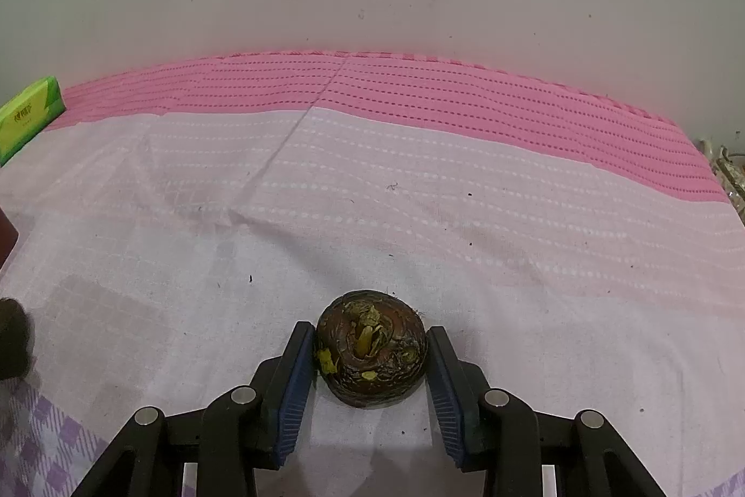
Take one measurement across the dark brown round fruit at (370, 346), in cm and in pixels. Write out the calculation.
True span ~ 4.1 cm
Endpoints: (370, 290), (370, 406)
Span in the image = 406 - 290 = 116 px
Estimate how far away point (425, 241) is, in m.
0.161
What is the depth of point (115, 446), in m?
0.049
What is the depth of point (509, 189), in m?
0.192
